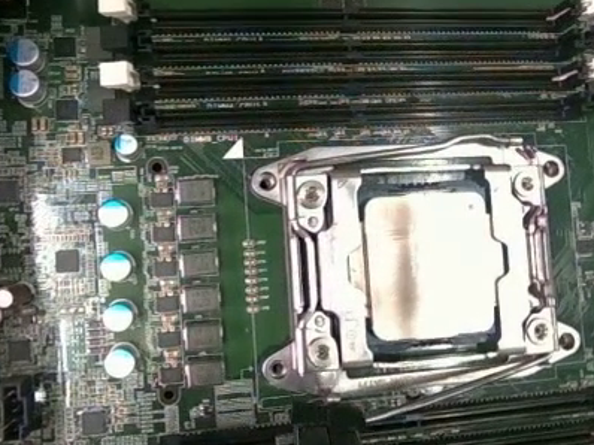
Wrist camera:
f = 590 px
I need the actual distance from the green motherboard @ x=54, y=211 to the cpu @ x=424, y=266, not the on-screen one.
A. 6.4 in
B. 4.4 in
B
Depth estimate for the green motherboard @ x=54, y=211, please.
A. 3.9 in
B. 6.7 in
B
Based on this photo, what's the distance between the point at x=203, y=241 and the point at x=206, y=108?
A. 1.0 in
B. 0.4 in
C. 0.7 in
D. 1.6 in
D
Give the depth of the point at x=203, y=241 relative to the camera.
A. 13.3 in
B. 25.4 in
C. 6.9 in
D. 48.7 in
C
Depth estimate for the cpu @ x=424, y=266, please.
A. 7.1 in
B. 4.4 in
A
How much is the distance from the point at x=442, y=239 to the point at x=118, y=81?
A. 4.1 in
B. 17.8 in
C. 8.6 in
A
What's the front-to-back distance from the point at x=118, y=81 to the point at x=442, y=239, relative to the camera?
A. 1.0 in
B. 1.5 in
A
